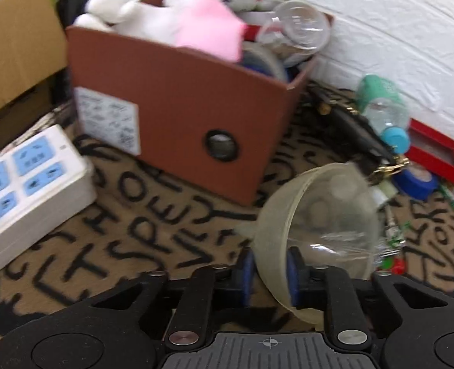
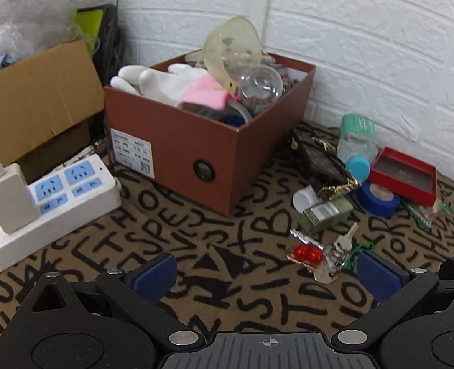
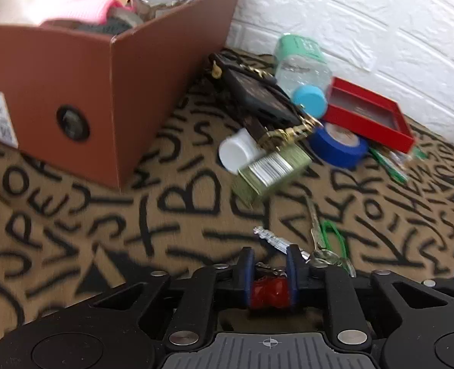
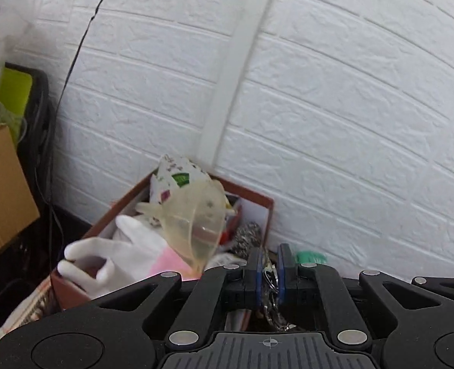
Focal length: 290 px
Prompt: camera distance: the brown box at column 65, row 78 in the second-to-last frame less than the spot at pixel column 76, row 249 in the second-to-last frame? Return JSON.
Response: {"result": true}

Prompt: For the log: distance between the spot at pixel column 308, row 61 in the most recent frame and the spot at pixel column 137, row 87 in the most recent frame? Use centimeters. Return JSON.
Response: {"result_cm": 28.3}

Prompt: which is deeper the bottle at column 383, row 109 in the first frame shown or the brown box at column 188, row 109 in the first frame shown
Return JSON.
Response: {"result": "bottle"}

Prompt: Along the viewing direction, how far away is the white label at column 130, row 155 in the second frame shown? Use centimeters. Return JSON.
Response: {"result_cm": 34.0}

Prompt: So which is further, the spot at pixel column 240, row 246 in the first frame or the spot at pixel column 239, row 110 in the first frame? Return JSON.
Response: {"result": "spot at pixel column 240, row 246 in the first frame"}

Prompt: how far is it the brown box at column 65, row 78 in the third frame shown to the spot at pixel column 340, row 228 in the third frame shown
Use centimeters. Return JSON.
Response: {"result_cm": 20.8}

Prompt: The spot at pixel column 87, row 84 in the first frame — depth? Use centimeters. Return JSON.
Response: {"result_cm": 20.4}

